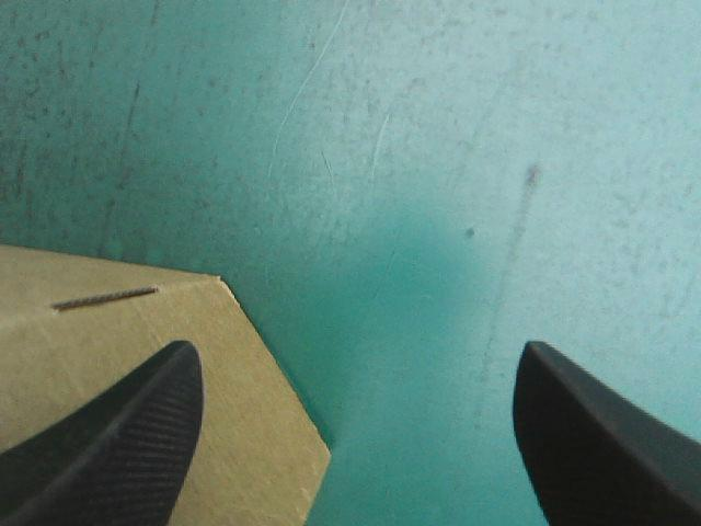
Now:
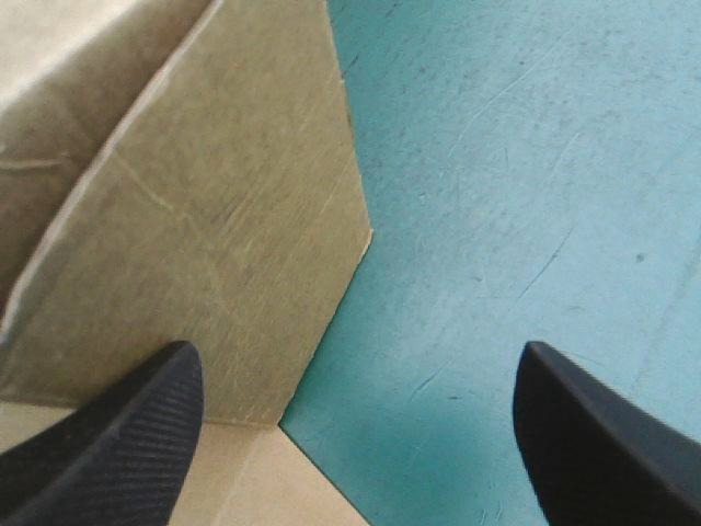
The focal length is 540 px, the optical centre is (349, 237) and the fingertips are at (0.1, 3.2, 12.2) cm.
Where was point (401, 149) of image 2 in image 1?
[220, 182]
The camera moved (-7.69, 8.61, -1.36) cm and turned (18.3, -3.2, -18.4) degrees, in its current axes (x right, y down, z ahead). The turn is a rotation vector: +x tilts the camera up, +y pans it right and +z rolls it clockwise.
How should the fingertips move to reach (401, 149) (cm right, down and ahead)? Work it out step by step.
In image 1: (220, 182)
Lens distortion: small
Corrected for the turn = (220, 182) rotated by (-18.3, 3.2, 18.4) degrees = (247, 320)
Shift in y = 320 − 149 = 171 px
Pixels from centre = 320 − 237 = 83 px
Depth = (focal length × move down − pixels from centre × move ahead) / shift = (540 × 8.61 − 83 × (-1.36)) / 171 = (4649.4 − (-112.88)) / 171 = 4762.28 / 171 = 27.8 cm
Right of the camera = (x − centre x) × depth / focal length = (401 − 349) × 27.8 / 540 = 2.7 cm
Down from the camera = (y − centre y) × depth / focal length = (149 − 237) × 27.8 / 540 = -4.5 cm
Offset = (right, down, depth) − fingertips = (2.7, -4.5, 27.8) − (0.1, 3.2, 12.2) = (2.6, -7.7, 15.6) cm
Would closing now pinch that exact spot? no
